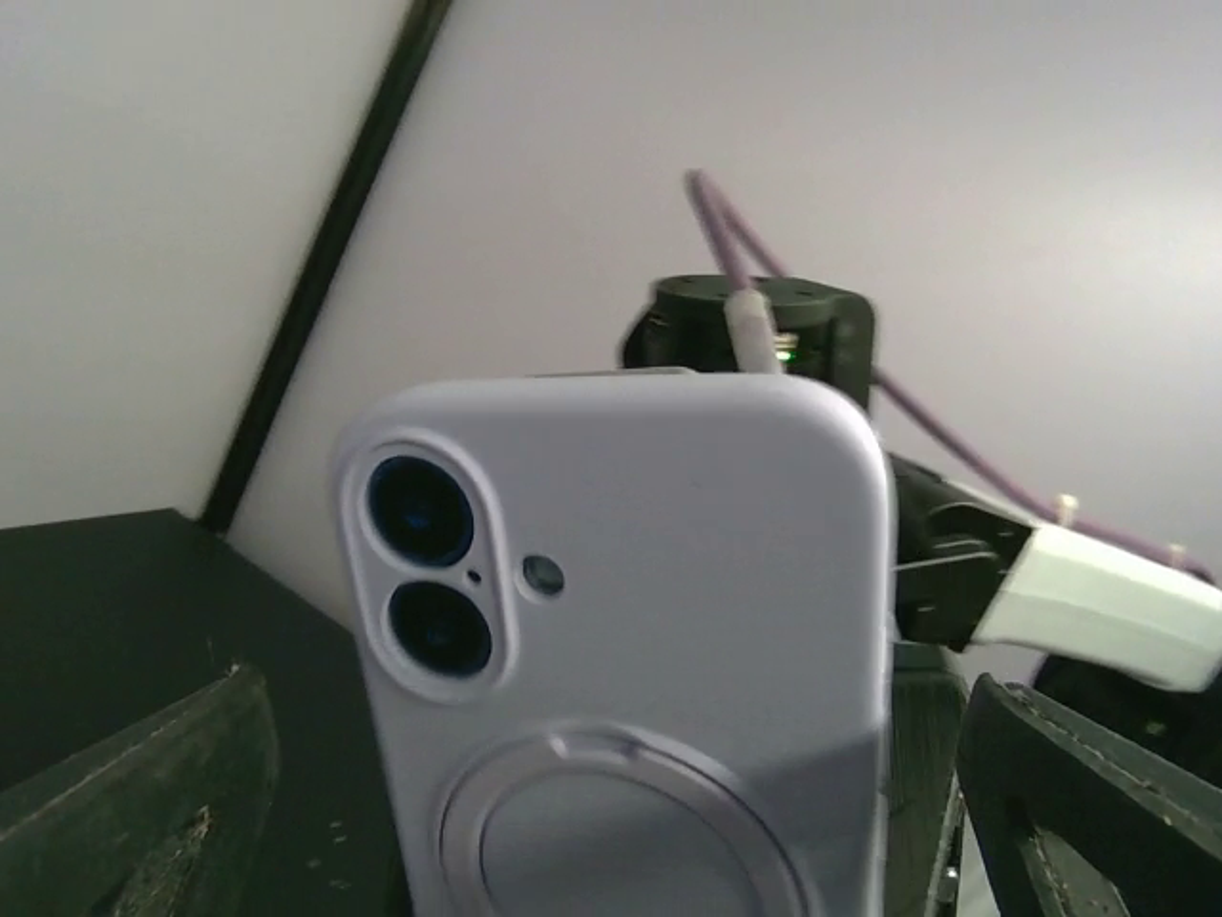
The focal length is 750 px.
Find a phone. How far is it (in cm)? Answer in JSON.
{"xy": [621, 577], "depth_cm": 9.2}
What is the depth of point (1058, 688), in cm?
40.1
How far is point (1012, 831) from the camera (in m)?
0.083
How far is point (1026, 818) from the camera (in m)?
0.081
